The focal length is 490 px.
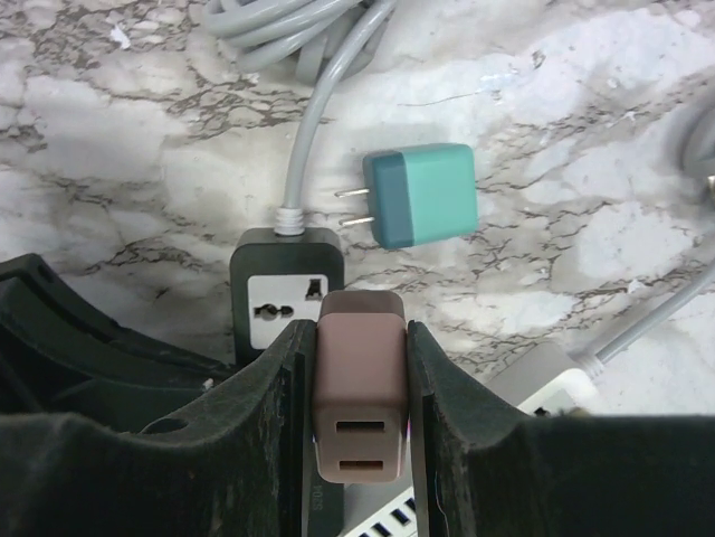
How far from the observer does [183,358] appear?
0.19 metres

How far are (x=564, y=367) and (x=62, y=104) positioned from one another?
26.1 cm

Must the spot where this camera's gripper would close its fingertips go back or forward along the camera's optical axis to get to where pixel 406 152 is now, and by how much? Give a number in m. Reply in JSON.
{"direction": "forward", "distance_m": 0.058}

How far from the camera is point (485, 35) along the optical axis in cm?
22.0

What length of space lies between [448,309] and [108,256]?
0.17 m

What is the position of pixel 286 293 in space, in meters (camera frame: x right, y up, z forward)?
(-0.030, -0.011, 0.211)

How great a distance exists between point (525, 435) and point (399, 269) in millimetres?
207

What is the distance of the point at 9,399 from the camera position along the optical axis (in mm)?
146

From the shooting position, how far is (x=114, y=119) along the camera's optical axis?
0.21 meters

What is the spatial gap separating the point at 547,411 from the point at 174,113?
0.23 meters

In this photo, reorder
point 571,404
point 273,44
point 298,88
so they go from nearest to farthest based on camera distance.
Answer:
point 273,44
point 298,88
point 571,404

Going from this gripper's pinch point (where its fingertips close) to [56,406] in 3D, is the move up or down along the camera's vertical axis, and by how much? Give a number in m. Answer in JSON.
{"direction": "down", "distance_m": 0.025}

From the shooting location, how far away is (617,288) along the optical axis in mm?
261

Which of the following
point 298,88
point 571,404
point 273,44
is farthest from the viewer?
point 571,404

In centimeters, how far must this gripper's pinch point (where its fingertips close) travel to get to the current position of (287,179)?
9.9

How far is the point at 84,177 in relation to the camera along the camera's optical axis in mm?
220

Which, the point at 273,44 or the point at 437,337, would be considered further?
the point at 437,337

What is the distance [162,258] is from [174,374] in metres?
0.07

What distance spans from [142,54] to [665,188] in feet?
0.86

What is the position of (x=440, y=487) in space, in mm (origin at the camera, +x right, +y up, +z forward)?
(15, -39, 85)

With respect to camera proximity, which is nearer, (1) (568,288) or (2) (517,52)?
(2) (517,52)

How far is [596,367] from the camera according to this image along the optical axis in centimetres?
26.4

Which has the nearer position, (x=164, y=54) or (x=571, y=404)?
(x=164, y=54)

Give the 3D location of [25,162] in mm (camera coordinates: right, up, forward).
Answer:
(-144, 46, 216)

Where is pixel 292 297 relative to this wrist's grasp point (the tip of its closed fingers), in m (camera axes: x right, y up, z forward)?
(-0.030, 0.007, 0.063)

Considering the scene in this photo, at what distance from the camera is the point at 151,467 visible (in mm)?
47

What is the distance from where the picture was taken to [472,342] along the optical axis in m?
0.26
